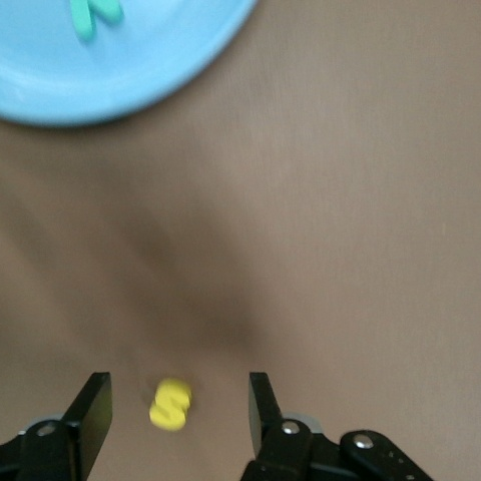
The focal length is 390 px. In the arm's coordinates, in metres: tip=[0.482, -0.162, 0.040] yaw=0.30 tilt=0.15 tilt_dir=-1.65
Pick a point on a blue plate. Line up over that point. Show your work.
Blue plate: pixel (12, 59)
Where the gripper would land: (189, 337)
Gap right in the image ≈ -0.079 m
Gap up in the image ≈ 0.144 m
Image right, in the arm's axes = (cos(yaw), sin(yaw)) = (cos(0.30), sin(0.30)) = (0.955, 0.296)
Image up, in the arm's axes = (-sin(yaw), cos(yaw)) = (-0.296, 0.955)
Move = gap right · image right + gap up · image up = -0.079 · (0.955, 0.296) + 0.144 · (-0.296, 0.955) = (-0.118, 0.114) m
New position = tip + move = (0.482, -0.162) + (-0.118, 0.114) = (0.364, -0.048) m
Distance to move = √((-0.118)² + 0.114²) = 0.164 m
Lined up before moving (within 0.02 m)? 0.164 ≥ 0.02, so no
